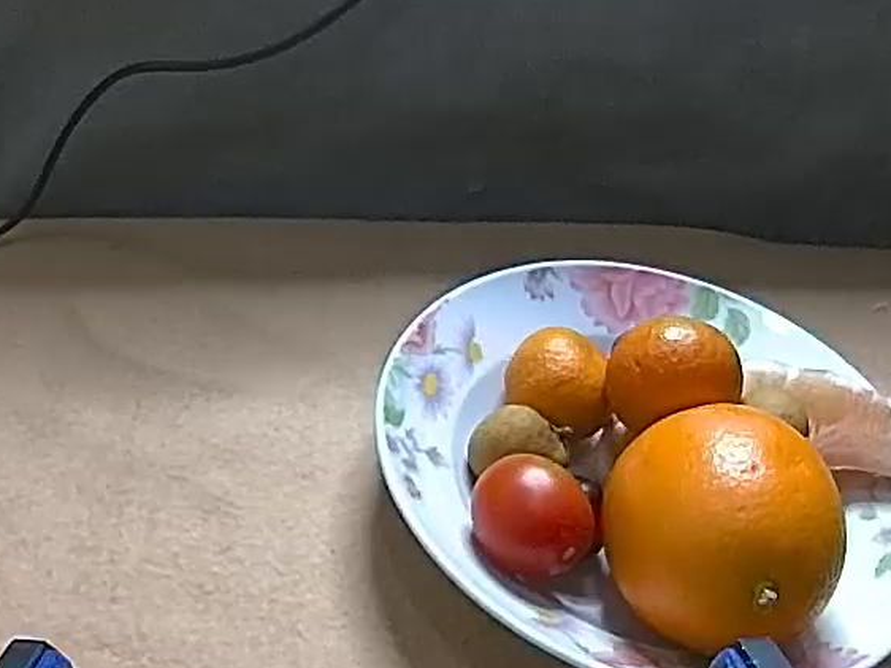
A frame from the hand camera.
Okay, the grey blanket-covered ledge versus the flowered plate: which one's closer to the camera?
Answer:
The flowered plate, by the look of it.
gripper aperture needed for the red tomato?
Answer:
0.032 m, roughly.
Say the depth of the red tomato.
Answer:
Roughly 0.245 m from the viewpoint.
